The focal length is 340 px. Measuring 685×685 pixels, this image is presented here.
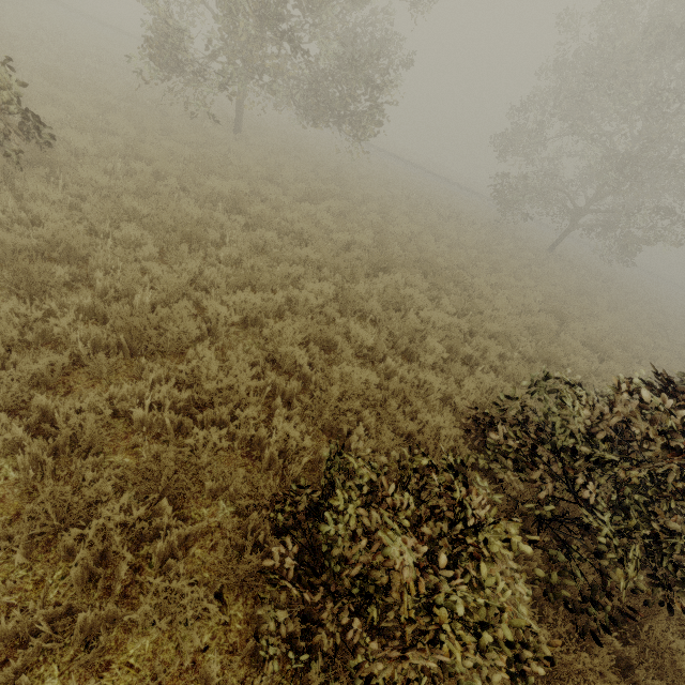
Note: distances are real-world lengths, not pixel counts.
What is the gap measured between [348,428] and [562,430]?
2666 mm

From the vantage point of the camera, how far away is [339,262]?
8664 millimetres

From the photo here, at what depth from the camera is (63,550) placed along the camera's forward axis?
284cm

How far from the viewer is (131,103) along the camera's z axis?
45.3 ft

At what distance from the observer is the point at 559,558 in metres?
3.91

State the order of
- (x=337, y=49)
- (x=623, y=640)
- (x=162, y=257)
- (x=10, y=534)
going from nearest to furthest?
1. (x=10, y=534)
2. (x=623, y=640)
3. (x=162, y=257)
4. (x=337, y=49)

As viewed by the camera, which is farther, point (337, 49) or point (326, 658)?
point (337, 49)

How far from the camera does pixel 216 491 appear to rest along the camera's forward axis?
3.74 m

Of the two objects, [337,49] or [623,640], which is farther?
[337,49]

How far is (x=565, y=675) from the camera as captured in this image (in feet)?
10.4

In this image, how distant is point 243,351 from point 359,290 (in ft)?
11.0

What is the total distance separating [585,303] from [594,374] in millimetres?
6540

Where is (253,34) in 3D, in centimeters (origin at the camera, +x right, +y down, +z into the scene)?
(-279, -961, 1070)

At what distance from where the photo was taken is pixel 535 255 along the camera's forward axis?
20.9m

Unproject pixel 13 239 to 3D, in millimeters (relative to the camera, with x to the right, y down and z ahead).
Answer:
(-4733, -1485, 4926)

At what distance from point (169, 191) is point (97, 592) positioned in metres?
8.75

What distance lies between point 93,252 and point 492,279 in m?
12.3

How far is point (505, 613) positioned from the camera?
1.84m

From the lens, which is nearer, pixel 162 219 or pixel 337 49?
pixel 162 219

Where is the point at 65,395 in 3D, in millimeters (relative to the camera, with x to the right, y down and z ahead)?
(-3217, 616, 3982)

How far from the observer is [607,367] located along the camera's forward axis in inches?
422

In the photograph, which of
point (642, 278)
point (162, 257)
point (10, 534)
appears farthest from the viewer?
point (642, 278)
